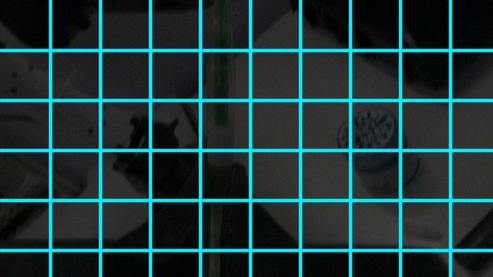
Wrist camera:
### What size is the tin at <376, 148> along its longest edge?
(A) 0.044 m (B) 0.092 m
(B) 0.092 m

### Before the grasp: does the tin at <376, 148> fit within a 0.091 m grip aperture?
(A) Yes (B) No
(A) Yes

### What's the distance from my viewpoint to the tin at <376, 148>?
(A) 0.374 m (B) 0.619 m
(A) 0.374 m

